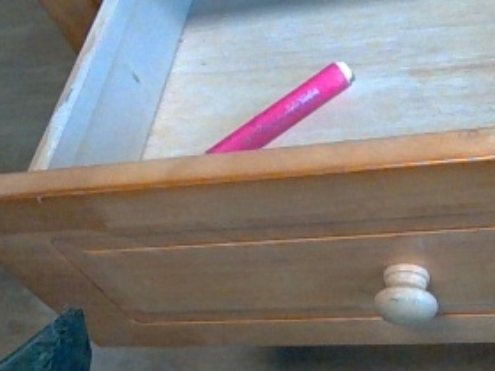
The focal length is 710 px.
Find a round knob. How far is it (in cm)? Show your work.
Position in the image: (405, 302)
Opposite edges: (406, 264), (406, 324)
Size in pixels = 324 − 264 = 60 px
Real size ≈ 2.3 cm
Depth = focal length × real size / size in pixels = 710 × 2.3 / 60 = 27.2 cm
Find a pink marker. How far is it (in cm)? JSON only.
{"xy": [315, 90], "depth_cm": 39.7}
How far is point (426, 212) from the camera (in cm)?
24.5
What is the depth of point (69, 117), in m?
0.35
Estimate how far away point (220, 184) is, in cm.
24.5
